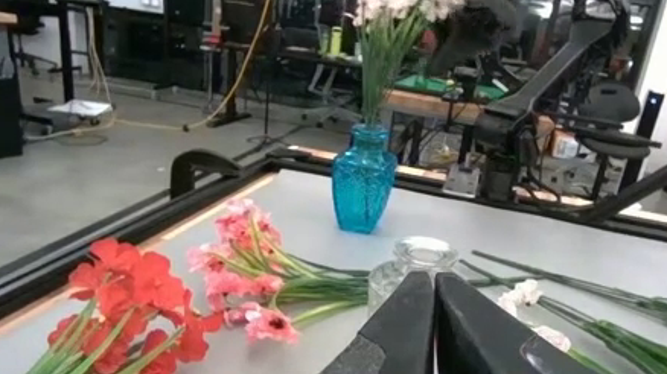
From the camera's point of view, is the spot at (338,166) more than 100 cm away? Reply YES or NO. NO
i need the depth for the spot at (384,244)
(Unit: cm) It's roughly 60.8 cm from the lens.
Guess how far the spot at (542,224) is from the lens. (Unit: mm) 725 mm from the camera.
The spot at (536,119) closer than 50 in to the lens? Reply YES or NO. YES
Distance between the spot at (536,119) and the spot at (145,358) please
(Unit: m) The distance is about 0.606 m.
